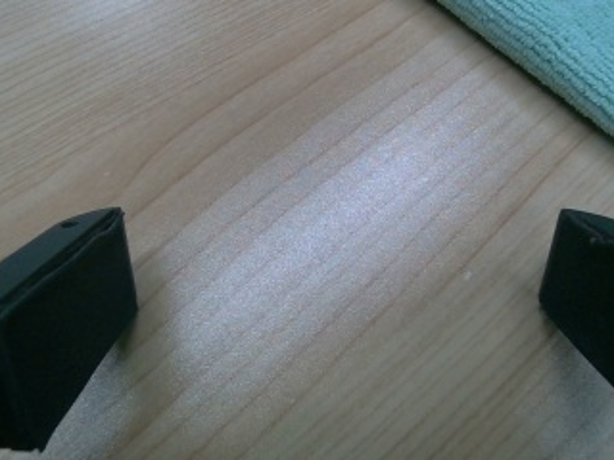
Q1. 16 centimeters — is the spot at (311, 98) closer than that to the camera?
A1. yes

Q2. Is the separation between the spot at (584, 179) and the camera under 24 centimeters?
A2. yes

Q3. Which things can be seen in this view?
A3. Wood-grain surface, teal cloth, two black gripper fingers

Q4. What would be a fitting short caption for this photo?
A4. Open gripper above a wood-grain surface

Q5. What's the distance from my viewpoint to the cloth at pixel (613, 66)?
A5. 11.7 centimeters

Q6. Let me know the depth of the spot at (33, 106).
A6. 11.7 centimeters

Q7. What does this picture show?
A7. A light wood-grain surface with a soft patch of reflected light, the corner of a teal cloth at the top right, and black gripper fingers at the left and right edges.

